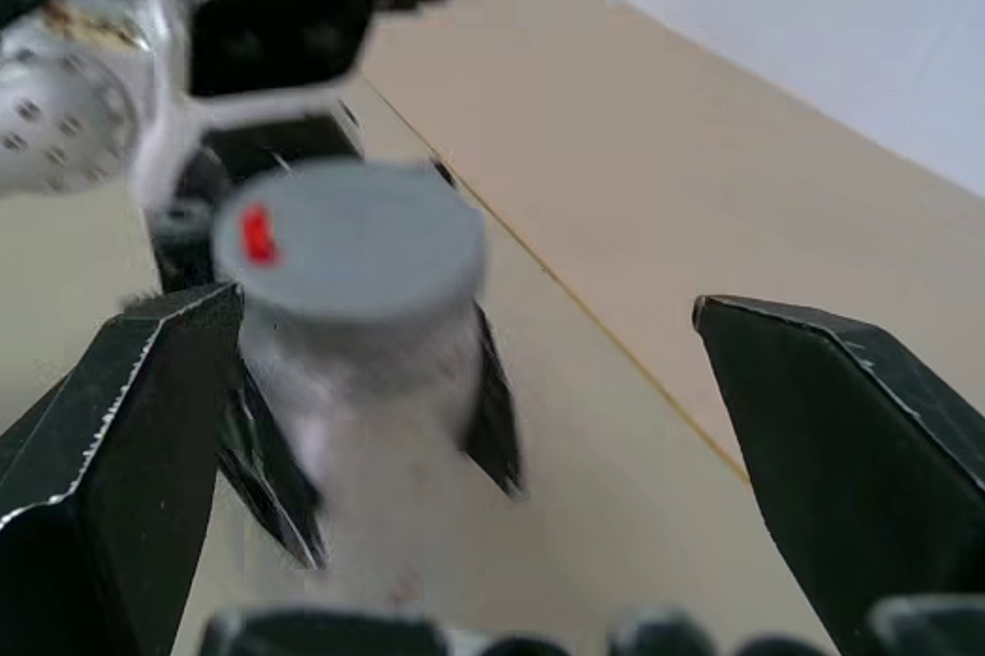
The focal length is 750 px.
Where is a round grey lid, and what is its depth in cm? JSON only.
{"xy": [356, 243], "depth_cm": 13.2}
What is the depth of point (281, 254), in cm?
12.9
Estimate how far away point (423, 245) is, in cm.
13.2
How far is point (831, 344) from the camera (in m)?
0.075
